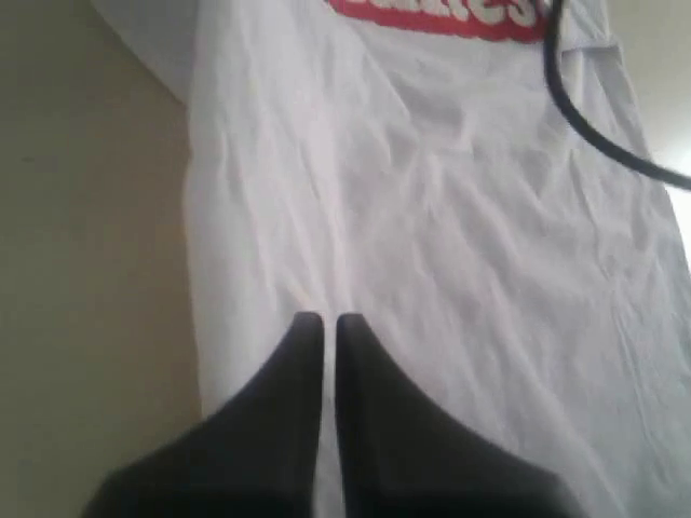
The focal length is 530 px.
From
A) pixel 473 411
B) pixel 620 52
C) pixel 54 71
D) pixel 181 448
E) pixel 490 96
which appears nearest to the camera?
pixel 181 448

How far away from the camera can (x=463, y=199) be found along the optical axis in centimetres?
34.7

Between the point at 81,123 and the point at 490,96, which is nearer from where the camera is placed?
the point at 81,123

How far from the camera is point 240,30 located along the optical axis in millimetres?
293

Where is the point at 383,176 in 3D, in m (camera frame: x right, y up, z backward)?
(0.024, 0.035, -0.319)

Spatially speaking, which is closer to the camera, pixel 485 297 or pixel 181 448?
pixel 181 448

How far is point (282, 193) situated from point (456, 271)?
0.120 metres

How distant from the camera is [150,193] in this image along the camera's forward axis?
0.247 m

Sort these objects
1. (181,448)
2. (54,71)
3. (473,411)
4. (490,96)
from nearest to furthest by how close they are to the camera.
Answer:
(181,448), (54,71), (473,411), (490,96)

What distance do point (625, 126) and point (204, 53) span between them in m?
0.369

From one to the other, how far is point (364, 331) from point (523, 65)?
14.14 inches

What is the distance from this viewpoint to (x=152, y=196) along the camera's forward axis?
0.811 feet

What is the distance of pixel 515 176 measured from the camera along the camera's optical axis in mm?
378

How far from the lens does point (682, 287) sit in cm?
44.8

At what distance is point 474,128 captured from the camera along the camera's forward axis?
1.208 feet

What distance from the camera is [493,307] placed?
1.093ft

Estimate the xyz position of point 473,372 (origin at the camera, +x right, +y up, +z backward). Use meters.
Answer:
(0.076, -0.080, -0.311)

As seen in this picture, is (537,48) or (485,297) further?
(537,48)

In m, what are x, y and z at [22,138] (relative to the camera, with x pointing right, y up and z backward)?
(-0.135, 0.041, -0.227)

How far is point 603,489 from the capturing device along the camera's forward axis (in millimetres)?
340

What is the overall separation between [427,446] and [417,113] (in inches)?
11.72

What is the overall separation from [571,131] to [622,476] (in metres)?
0.250

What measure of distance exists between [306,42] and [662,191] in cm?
34.8
